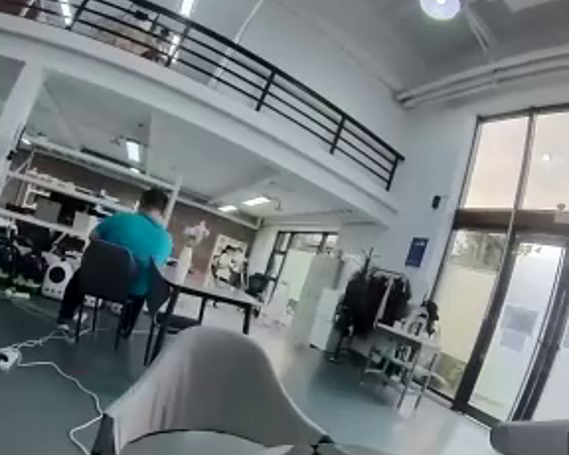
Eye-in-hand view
How far do you reckon the point at (313, 44) is from the point at (516, 177), in m? 3.61 m
Camera distance of the point at (516, 177), in m? 3.55 m
distance from the point at (85, 303) to the point at (198, 206), in m? 3.78 m
Estimate the true distance between the point at (301, 36) and the point at (230, 99). Measure in m. 1.91 m
the point at (301, 36) further from lens than the point at (85, 303) yes
What depth would a depth sensor at the camera report for the point at (198, 206), in m? 6.44 m
Which is more close to camera, the point at (313, 44) or the point at (230, 99)? the point at (230, 99)
